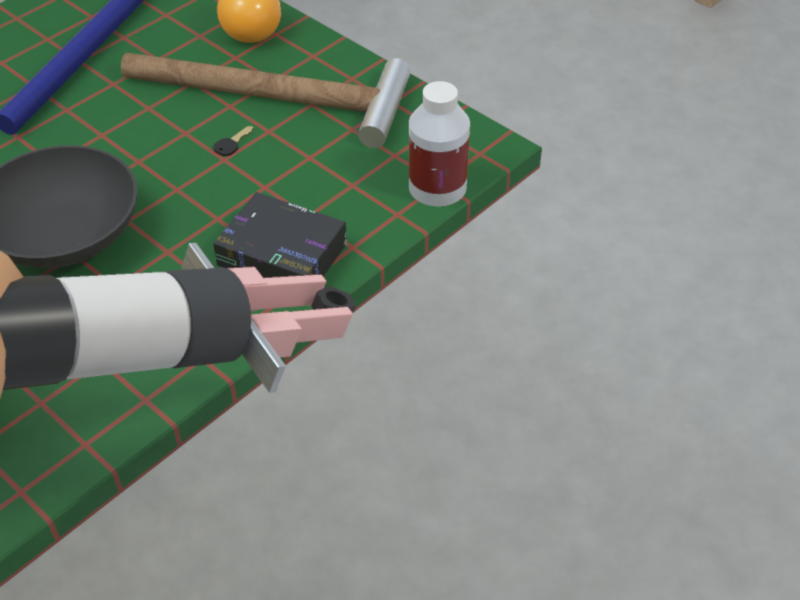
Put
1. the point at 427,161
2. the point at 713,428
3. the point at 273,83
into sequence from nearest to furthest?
1. the point at 427,161
2. the point at 273,83
3. the point at 713,428

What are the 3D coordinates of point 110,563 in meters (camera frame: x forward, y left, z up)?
(1.839, 0.471, -0.429)

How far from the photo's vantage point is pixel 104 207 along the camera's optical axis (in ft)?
3.369

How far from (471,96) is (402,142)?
63.10 inches

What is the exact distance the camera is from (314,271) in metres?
0.952

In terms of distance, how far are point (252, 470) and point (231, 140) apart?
978mm

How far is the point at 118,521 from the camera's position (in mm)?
1891

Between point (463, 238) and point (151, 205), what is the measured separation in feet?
4.431

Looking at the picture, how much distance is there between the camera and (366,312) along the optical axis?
220.3 centimetres

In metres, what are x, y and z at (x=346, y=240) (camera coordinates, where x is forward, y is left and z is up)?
(0.998, 0.047, 0.053)

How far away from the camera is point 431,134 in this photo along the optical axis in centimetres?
97.9

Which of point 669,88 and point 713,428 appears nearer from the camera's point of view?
point 713,428

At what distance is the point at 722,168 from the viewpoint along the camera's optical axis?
2.482 metres

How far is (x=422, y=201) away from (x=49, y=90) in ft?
1.311

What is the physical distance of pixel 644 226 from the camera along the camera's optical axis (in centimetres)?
236.1

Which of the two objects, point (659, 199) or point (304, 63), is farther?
point (659, 199)

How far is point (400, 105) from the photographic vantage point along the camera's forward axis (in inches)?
44.67
